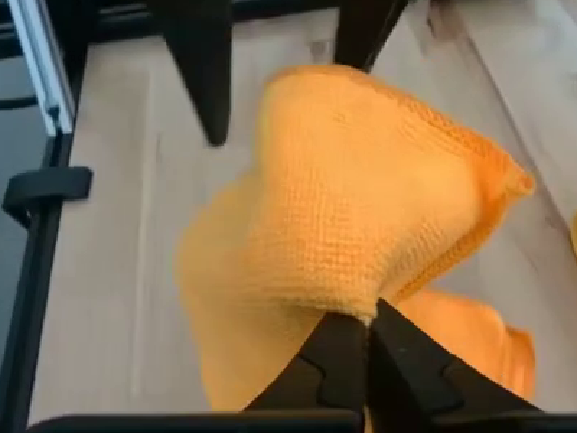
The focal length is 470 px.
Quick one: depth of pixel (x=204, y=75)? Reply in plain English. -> It's roughly 19.5 cm from the lens.
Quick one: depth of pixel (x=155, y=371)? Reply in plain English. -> It's roughly 26.9 cm from the lens.
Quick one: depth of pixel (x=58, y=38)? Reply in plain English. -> It's roughly 40.9 cm from the lens.
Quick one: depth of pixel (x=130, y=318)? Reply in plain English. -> It's roughly 29.0 cm from the lens.
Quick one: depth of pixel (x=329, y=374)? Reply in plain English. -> It's roughly 6.8 cm from the lens.
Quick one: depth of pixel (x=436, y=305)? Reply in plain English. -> It's roughly 26.1 cm from the lens.
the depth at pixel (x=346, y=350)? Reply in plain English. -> Depth: 7.6 cm.
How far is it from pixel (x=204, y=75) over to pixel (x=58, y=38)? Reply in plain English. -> Estimated: 28.0 cm.
